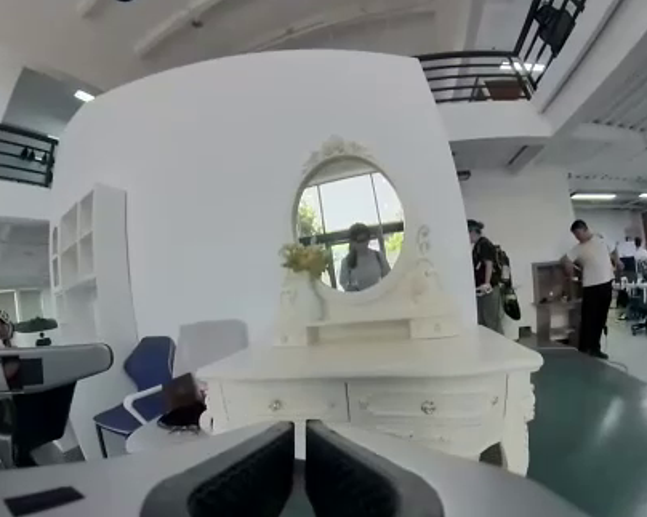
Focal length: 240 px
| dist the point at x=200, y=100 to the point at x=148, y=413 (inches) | 70 |
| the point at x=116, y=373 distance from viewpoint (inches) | 43 |
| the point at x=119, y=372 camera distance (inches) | 44 |
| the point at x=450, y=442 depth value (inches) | 18 |
